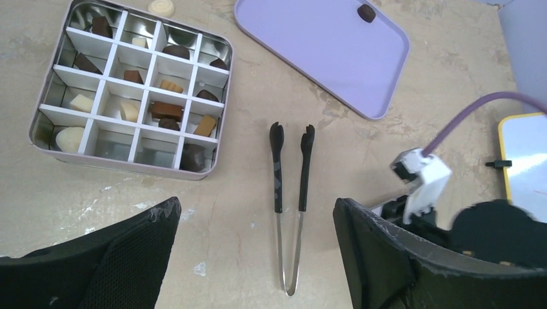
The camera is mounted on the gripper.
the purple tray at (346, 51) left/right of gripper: Right.
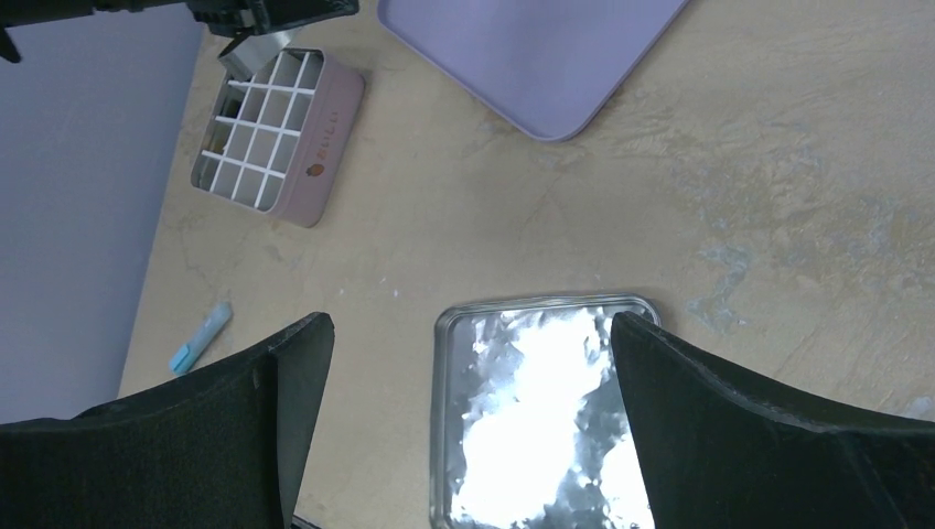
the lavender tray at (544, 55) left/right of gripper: Right.
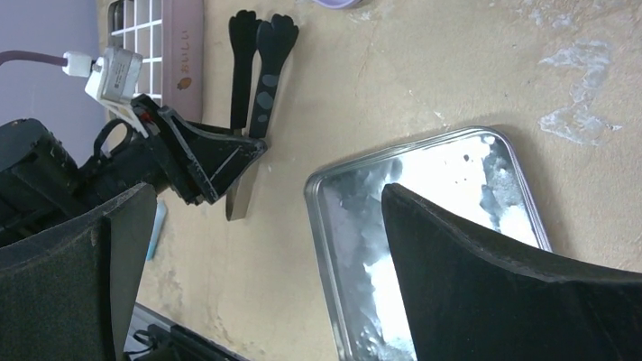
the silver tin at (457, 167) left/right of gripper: Right.
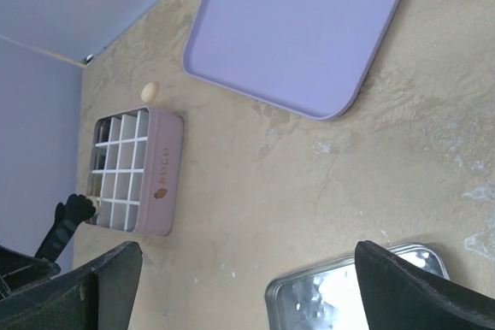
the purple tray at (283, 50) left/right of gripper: Right.
